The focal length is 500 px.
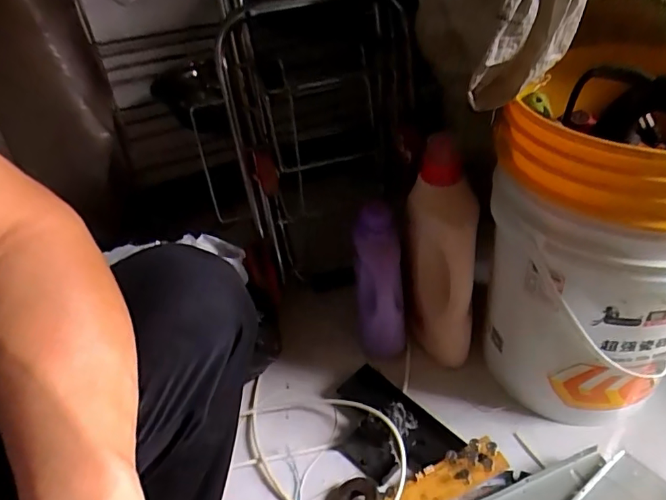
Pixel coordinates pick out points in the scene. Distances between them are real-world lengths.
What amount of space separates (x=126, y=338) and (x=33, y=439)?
71mm

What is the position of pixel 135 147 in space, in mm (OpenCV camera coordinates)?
(-394, -204, 1003)

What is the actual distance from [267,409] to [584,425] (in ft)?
1.594

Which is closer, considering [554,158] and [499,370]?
[554,158]

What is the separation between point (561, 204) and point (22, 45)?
82.5 cm

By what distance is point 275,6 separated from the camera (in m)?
0.714

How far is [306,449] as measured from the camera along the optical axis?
0.755m

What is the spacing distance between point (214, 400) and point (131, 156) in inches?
32.05

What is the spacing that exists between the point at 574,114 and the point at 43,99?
822 millimetres

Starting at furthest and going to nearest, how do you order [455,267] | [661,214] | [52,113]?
[52,113], [455,267], [661,214]

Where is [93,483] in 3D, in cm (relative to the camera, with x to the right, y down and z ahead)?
(-11.2, 10.9, 23.6)

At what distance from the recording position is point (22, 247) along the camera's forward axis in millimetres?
284

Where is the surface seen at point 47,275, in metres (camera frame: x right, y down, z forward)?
(-0.160, 0.015, 0.283)

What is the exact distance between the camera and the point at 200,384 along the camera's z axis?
0.338 metres

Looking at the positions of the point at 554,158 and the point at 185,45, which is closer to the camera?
the point at 554,158

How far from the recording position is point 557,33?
0.524 m

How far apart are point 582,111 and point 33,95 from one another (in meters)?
0.850

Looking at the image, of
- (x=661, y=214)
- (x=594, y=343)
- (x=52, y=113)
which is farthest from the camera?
(x=52, y=113)

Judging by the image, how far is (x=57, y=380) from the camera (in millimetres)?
258

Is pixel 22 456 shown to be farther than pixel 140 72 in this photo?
No

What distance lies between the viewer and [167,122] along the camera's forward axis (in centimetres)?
95.0

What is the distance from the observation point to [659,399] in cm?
74.9

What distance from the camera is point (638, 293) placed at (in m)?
0.558
